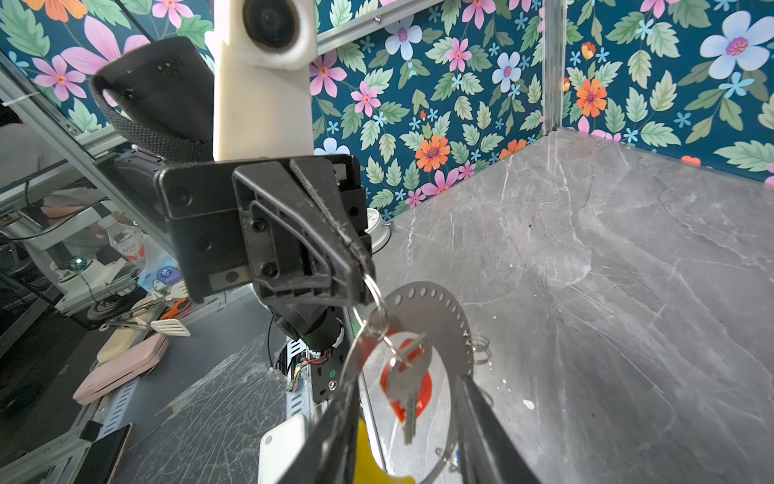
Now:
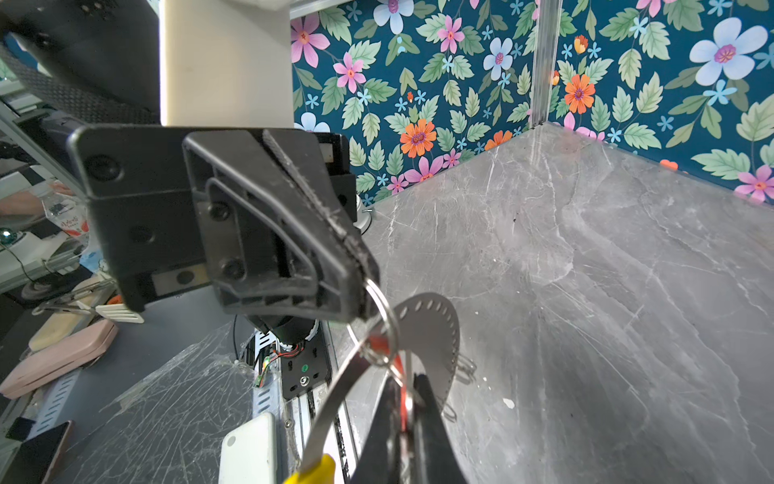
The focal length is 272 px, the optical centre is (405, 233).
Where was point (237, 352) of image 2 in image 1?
[271, 360]
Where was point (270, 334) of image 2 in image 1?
[300, 343]
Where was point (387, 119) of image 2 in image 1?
[402, 137]
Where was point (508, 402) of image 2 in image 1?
[528, 403]
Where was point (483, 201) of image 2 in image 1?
[498, 209]
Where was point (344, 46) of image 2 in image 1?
[360, 76]
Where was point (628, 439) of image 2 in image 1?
[653, 439]
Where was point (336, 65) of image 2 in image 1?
[353, 93]
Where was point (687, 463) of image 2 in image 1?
[718, 463]
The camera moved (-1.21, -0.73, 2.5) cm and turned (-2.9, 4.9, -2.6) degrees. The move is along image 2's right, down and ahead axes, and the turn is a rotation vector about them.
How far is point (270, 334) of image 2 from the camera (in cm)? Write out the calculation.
Same point in image 1: (300, 343)
Lens distortion: small
Without the rotation = (300, 343) rotated by (2.9, -4.9, 2.6) degrees = (270, 326)
Parallax in y = 326 - 334 = -8 px, too small to triangulate
Depth ≈ 46.4 cm
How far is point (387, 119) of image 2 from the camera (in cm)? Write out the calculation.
Same point in image 1: (402, 137)
Lens distortion: small
Without the rotation = (402, 137) rotated by (2.9, -4.9, 2.6) degrees = (383, 120)
Parallax in x = 383 - 387 = -4 px, too small to triangulate
Depth ≈ 66.5 cm
